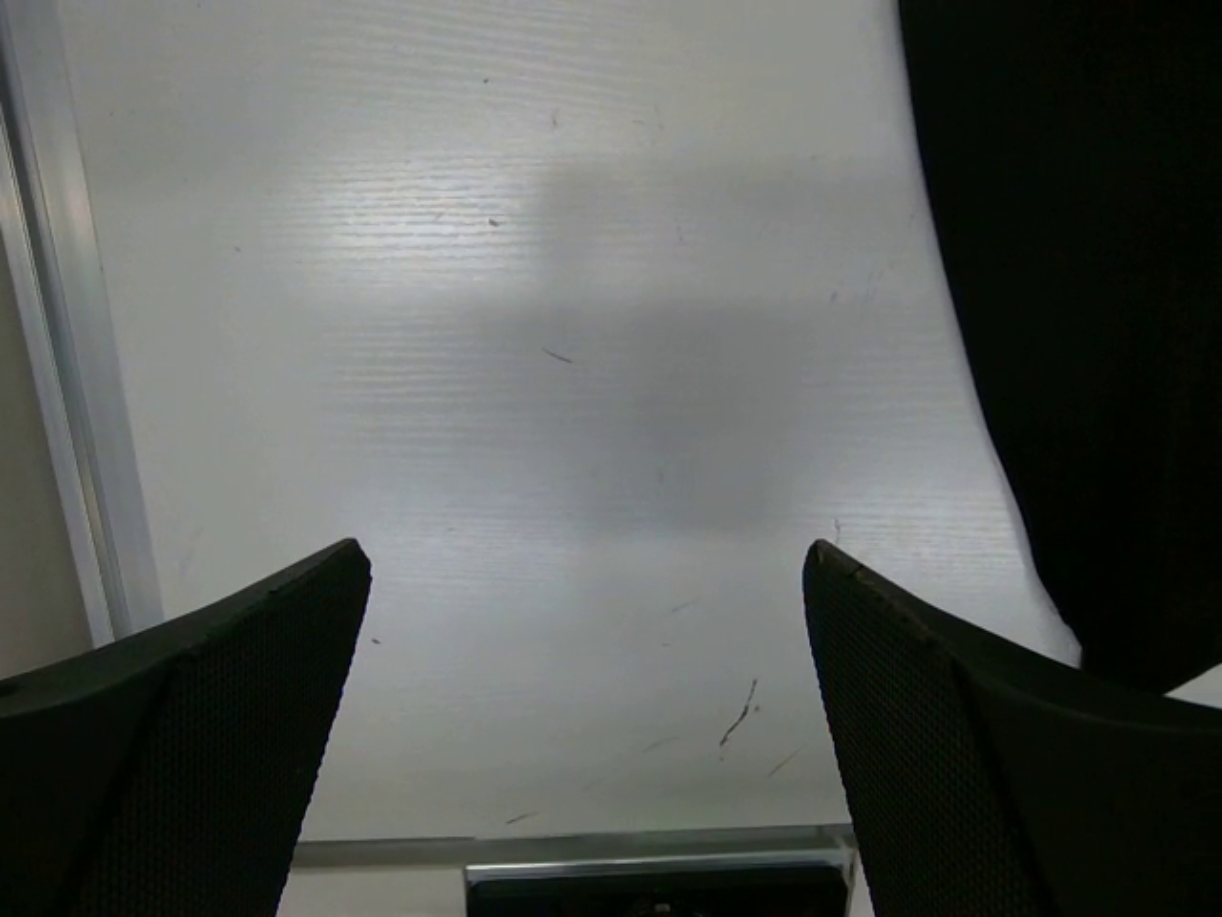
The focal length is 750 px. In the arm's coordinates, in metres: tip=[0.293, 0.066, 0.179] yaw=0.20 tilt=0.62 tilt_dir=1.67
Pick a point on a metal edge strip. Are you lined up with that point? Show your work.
Metal edge strip: pixel (48, 218)
Spot straight below the gripper: (571, 398)
Gap right in the image ≈ -0.196 m
Gap up in the image ≈ 0.071 m
Image right, in the arm's axes = (cos(yaw), sin(yaw)) = (cos(0.20), sin(0.20)) = (0.980, 0.199)
Image up, in the arm's axes = (-sin(yaw), cos(yaw)) = (-0.199, 0.980)
Move = gap right × image right + gap up × image up = -0.196 × (0.980, 0.199) + 0.071 × (-0.199, 0.980) = (-0.206, 0.031) m
Goal = tip + move = (0.293, 0.066) + (-0.206, 0.031) = (0.087, 0.097) m
Length of the move = √((-0.206)² + 0.031²) = 0.208 m
Lined up (within 0.02 m)? 0.208 ≥ 0.02, so no
